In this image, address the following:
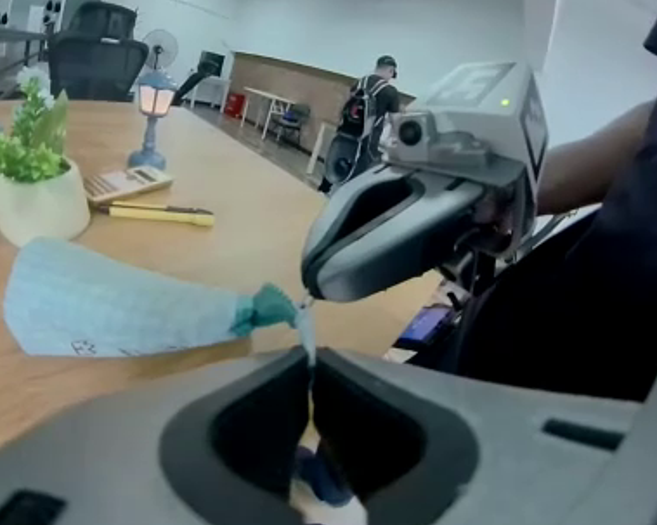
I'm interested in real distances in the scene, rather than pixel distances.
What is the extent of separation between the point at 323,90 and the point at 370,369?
4.468 metres

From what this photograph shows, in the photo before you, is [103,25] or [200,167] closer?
[200,167]

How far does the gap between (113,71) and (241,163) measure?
1.044 m

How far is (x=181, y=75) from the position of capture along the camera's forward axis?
3.829 metres

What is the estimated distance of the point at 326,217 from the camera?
6.12 inches

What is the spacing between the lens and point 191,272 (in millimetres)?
276

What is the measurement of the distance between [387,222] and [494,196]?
6.7 centimetres

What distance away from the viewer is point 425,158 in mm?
157

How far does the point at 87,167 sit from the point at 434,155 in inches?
21.25

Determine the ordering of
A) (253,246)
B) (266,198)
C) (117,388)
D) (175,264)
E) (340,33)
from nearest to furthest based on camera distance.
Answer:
(117,388), (175,264), (253,246), (266,198), (340,33)

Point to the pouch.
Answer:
[110,304]

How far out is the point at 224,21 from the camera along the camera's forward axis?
3631 mm

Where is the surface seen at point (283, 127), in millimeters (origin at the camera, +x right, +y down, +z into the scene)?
(-759, -2290, 3998)

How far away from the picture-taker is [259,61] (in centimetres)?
405.9

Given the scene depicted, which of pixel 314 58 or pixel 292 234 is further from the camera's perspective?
pixel 314 58

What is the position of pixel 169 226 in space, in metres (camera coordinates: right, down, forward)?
(-0.218, -0.045, 0.318)

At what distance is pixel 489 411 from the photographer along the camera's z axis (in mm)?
61

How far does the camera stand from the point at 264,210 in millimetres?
457
